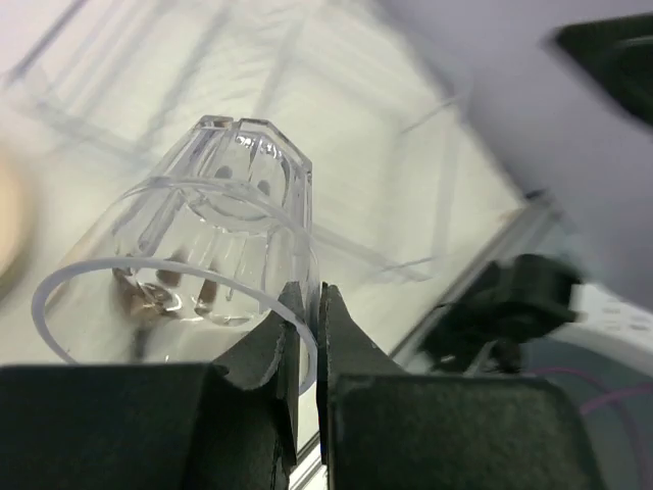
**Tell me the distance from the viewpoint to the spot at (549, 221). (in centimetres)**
69.0 cm

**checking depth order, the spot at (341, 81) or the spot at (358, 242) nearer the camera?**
the spot at (358, 242)

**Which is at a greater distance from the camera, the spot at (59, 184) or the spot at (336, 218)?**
the spot at (336, 218)

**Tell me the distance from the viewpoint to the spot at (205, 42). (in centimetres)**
51.6 cm

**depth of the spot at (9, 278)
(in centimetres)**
34.4 cm

